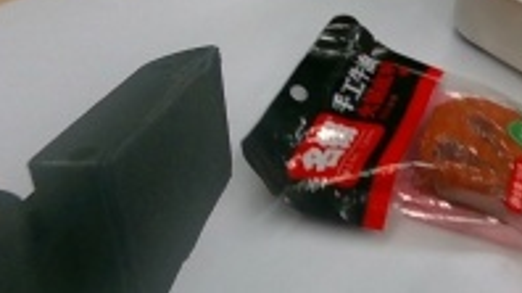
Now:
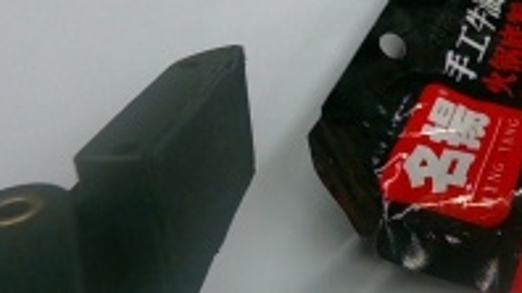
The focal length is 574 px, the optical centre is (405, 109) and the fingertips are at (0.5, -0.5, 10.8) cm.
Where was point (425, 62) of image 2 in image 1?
[320, 101]
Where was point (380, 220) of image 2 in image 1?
[284, 188]
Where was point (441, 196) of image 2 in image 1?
[321, 174]
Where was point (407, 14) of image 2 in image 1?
[310, 74]
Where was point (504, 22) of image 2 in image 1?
[376, 74]
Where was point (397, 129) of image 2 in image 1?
[297, 140]
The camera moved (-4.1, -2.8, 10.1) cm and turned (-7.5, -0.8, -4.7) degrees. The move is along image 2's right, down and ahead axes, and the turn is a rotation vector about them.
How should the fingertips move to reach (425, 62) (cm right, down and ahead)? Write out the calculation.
Match in image 1: (320, 101)
Lens distortion: small
With the camera's turn undone = (320, 101) rotated by (7.5, 0.8, 4.7) degrees = (331, 19)
Disparity in x = 331 - 425 = -94 px
Pixels from centre = 331 - 405 = -74 px
Depth = (focal length * move right - pixels from centre * move ahead) / disparity = (574 * (-4.1) - (-74) * 10.1) / (-94) = (-2353.4 - (-747.4)) / (-94) = -1606 / (-94) = 17.1 cm
Right of the camera = (x - centre x) * depth / focal length = (425 - 405) * 17.1 / 574 = 0.6 cm
Down from the camera = (y - centre y) * depth / focal length = (62 - 109) * 17.1 / 574 = -1.4 cm
Offset = (right, down, depth) - fingertips = (0.6, -1.4, 17.1) - (0.5, -0.5, 10.8) = (0.1, -0.9, 6.3) cm
If I closed now, would that point be between the fingertips? no
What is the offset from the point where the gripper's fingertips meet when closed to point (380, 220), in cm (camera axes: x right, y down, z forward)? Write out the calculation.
Match in image 1: (284, 188)
Lens distortion: small
With the camera's turn undone = (284, 188) rotated by (7.5, 0.8, 4.7) degrees = (290, 103)
Disparity in y = 103 - 220 = -117 px
Pixels from centre = 103 - 109 = -6 px
Depth = (focal length * move down - pixels from centre * move ahead) / disparity = (574 * (-2.8) - (-6) * 10.1) / (-117) = (-1607.2 - (-60.6)) / (-117) = -1546.6 / (-117) = 13.2 cm
Right of the camera = (x - centre x) * depth / focal length = (380 - 405) * 13.2 / 574 = -0.6 cm
Down from the camera = (y - centre y) * depth / focal length = (220 - 109) * 13.2 / 574 = 2.6 cm
Offset = (right, down, depth) - fingertips = (-0.6, 2.6, 13.2) - (0.5, -0.5, 10.8) = (-1.1, 3.1, 2.4) cm
If I closed now, would that point be between the fingertips? no
